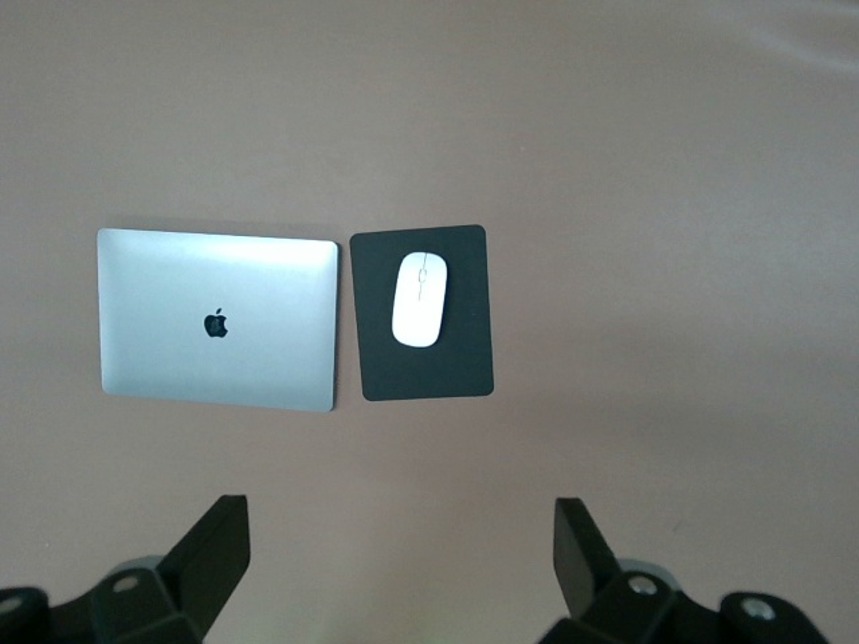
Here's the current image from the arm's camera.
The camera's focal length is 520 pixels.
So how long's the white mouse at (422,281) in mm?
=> About 113 millimetres
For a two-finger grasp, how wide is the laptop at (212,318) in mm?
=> About 211 millimetres
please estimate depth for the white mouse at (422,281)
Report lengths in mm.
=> About 610 millimetres
